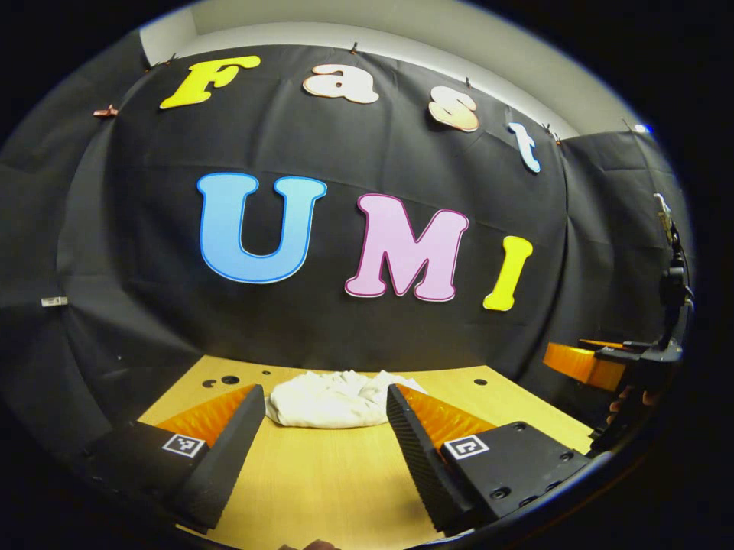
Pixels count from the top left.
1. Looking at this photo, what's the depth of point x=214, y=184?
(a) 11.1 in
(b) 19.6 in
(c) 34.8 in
b
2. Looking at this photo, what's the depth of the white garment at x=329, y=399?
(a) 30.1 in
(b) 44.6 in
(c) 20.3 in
c
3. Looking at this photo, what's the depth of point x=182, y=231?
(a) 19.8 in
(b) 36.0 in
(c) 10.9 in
a
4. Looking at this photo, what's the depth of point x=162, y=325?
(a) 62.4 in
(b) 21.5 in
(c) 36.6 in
b
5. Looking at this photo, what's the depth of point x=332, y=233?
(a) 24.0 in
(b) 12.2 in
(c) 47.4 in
a
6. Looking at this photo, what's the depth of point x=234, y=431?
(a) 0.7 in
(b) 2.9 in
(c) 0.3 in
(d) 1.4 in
b
